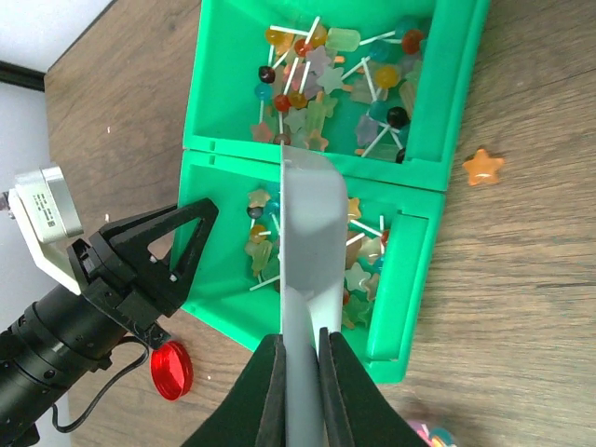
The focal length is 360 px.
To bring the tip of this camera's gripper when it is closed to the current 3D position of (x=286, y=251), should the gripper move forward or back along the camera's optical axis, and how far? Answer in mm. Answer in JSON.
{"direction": "forward", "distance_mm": 20}

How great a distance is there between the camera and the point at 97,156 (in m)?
0.527

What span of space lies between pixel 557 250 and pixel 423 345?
101mm

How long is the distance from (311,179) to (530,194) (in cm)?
15.4

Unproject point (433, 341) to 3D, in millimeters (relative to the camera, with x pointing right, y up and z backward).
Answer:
(92, -79, -242)

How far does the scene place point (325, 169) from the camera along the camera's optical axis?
0.130 m

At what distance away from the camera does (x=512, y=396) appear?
0.702ft

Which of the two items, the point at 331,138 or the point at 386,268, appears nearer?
the point at 386,268

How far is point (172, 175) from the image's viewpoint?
415mm

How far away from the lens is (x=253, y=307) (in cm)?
28.6

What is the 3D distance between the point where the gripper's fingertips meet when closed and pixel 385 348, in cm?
12.6

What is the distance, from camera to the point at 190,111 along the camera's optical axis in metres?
0.273

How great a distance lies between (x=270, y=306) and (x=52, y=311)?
0.147m

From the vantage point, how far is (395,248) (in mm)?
194

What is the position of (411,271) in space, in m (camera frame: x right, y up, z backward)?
(0.062, -0.026, -0.197)

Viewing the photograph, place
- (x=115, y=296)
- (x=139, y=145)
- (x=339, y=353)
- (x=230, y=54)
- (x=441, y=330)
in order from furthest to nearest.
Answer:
(x=139, y=145) > (x=230, y=54) > (x=441, y=330) > (x=115, y=296) > (x=339, y=353)

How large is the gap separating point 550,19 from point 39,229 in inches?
12.22

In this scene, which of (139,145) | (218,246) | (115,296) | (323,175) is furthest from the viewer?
(139,145)

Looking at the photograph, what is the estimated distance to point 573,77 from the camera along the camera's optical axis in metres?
0.195

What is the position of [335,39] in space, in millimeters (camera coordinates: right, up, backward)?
(30, 138, -270)

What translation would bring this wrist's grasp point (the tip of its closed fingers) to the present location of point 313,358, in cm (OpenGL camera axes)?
(0.2, 0.3, 1.2)

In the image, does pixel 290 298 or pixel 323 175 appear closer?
pixel 290 298

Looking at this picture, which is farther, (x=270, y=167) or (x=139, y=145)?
(x=139, y=145)

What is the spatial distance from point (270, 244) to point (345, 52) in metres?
0.165

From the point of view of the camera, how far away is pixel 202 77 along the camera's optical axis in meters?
0.269

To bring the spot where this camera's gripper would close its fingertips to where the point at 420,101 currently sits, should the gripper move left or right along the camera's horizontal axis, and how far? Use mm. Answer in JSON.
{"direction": "right", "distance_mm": 61}

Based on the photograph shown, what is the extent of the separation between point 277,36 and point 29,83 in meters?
0.616
